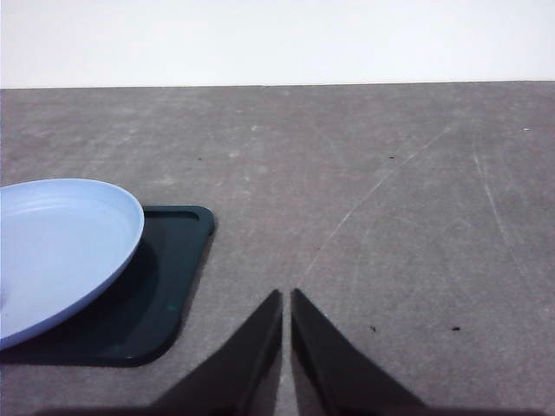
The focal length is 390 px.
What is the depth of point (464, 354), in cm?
24.1
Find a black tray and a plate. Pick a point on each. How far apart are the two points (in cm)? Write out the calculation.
Black tray: pixel (132, 324), depth ~ 26.0 cm
Plate: pixel (70, 231), depth ~ 33.8 cm
Gap across the image ~ 10.0 cm
Depth gap = 33.8 - 26.0 = 7.8 cm
Total distance = sqrt(gap across the image**2 + depth gap**2) = sqrt(10.0**2 + 7.8**2) = 12.7 cm
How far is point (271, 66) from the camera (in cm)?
69.3
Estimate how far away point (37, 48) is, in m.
0.691
